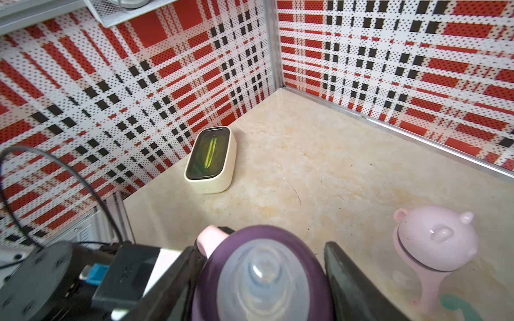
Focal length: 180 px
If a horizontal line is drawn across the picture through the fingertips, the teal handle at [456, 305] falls below it.
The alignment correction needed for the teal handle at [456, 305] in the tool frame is 25.0cm right and 17.2cm down.
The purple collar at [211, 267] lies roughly 2.8cm from the fingertips.
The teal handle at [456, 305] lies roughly 31.0cm from the fingertips.
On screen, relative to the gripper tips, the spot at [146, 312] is lower.
